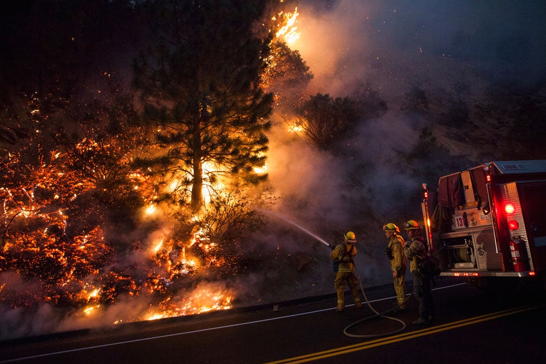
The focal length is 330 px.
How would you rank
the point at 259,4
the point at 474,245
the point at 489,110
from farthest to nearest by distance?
the point at 489,110 > the point at 259,4 > the point at 474,245

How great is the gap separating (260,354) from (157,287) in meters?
5.75

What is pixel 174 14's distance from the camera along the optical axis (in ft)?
42.4

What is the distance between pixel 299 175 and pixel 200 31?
7.72 meters

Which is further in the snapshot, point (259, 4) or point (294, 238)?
point (259, 4)

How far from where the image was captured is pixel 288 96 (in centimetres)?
2255

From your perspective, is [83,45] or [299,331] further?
[83,45]

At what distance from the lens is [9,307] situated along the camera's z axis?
8.62 metres

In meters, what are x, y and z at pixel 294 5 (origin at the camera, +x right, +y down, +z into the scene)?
(1.43, -11.89, 22.07)

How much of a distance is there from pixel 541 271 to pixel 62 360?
8.63 m

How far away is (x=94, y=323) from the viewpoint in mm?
8165

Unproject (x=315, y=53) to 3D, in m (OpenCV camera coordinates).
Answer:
(4.70, -14.31, 36.67)

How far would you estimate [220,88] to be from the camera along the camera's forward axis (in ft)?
40.6

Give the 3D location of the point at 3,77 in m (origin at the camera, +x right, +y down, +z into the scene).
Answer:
(-13.05, -5.06, 15.85)

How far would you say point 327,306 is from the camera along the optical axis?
26.9 feet

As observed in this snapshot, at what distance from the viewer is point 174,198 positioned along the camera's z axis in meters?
12.0

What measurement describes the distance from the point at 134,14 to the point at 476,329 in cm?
2239

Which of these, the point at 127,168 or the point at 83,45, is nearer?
the point at 127,168

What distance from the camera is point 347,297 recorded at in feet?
30.7

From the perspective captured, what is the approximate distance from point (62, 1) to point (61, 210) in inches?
487

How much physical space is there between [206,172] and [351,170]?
8.03 metres

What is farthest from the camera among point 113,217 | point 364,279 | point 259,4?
point 259,4

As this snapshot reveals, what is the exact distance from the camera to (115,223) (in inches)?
497
